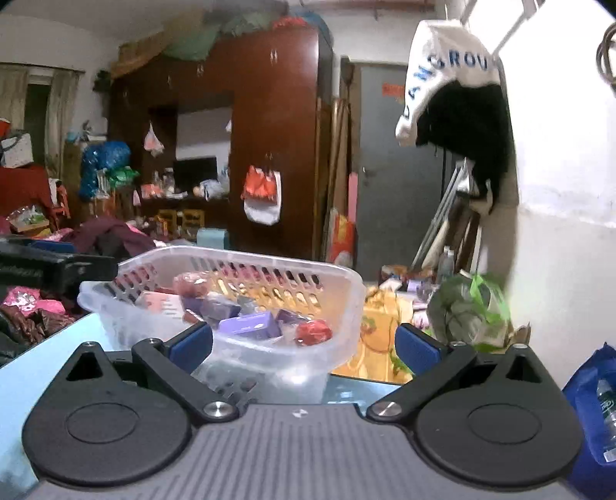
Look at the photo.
(1) So how far is the point at (311, 114) from the point at (223, 101)? (Unit: centimeters) Roughly is fine.
Solution: 105
(2) What is the distance between the camera and the point at (398, 92)? (Unit: centimeters) Roughly is fine.
Solution: 213
(3) How do the point at (453, 133) and the point at (219, 98) compare, which is closer to the camera?
Solution: point at (453, 133)
(4) At what distance from the camera does the point at (311, 114) appear? (Unit: centimeters) Roughly is fine.
Solution: 210
(5) Estimate the distance between the camera and the point at (328, 248). (Unit: centimeters) Roughly is fine.
Solution: 250
(6) how far the point at (328, 248) from the point at (398, 92)
(Unit: centimeters) Roughly is fine.
Solution: 155
(7) Say the depth of the point at (223, 101). (Unit: centimeters) Roughly is fine.
Solution: 250
